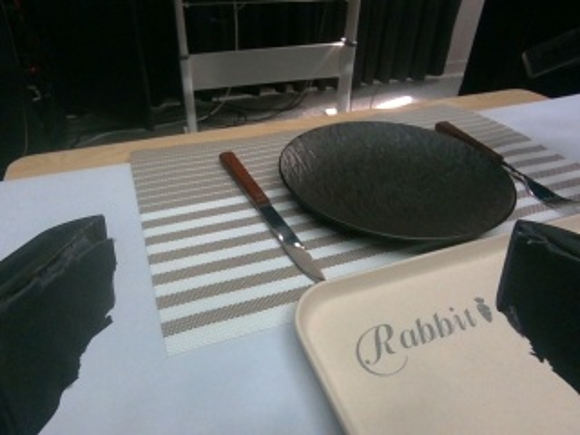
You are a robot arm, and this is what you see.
How far does the camera sit from the plate at pixel <396, 176>? No need to be exact.

around 38 cm

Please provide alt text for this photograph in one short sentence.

A dark plate rests on a striped placemat between a knife and a fork, with a beige tray nearby.

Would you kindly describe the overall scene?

The scene shows a table set with a dark round plate, a knife and a fork on a striped placemat. A beige tray printed with the word "Rabbit" is in the foreground, with black gripper fingers at the left and right edges. A light-coloured chair and dark curtains are visible behind the table.

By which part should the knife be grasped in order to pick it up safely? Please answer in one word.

Handle

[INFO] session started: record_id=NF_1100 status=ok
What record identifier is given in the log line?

NF_1100

